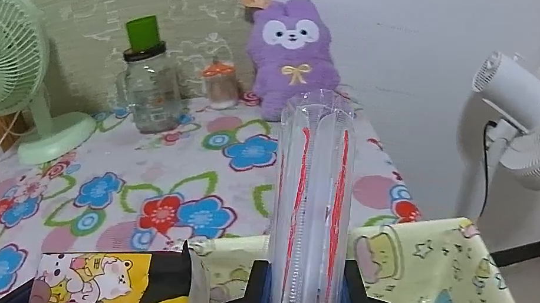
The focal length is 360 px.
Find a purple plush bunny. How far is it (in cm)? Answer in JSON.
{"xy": [287, 47], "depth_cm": 54.9}
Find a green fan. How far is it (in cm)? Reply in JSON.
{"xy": [6, 60], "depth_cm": 37.9}
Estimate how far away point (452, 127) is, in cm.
80.1
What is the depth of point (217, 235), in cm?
36.7
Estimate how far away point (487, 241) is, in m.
1.069
